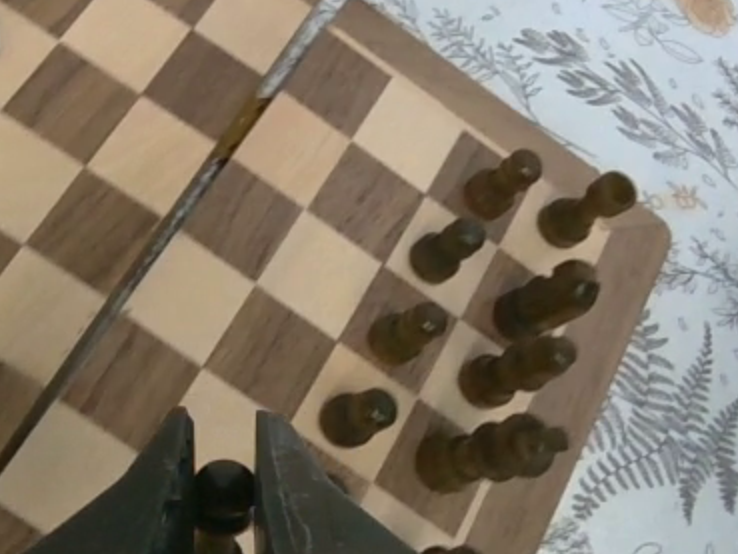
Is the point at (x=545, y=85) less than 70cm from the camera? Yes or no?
yes
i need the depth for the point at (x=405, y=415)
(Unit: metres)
It's roughly 0.261m from the lens.
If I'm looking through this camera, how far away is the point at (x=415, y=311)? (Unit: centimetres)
That's 24.7cm.
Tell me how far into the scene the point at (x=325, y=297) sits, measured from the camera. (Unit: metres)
Its depth is about 0.263m.
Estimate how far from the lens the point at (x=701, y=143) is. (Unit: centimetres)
Somewhere near 38.4cm.
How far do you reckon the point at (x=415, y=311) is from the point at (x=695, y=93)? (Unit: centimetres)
Estimated: 20.9cm.
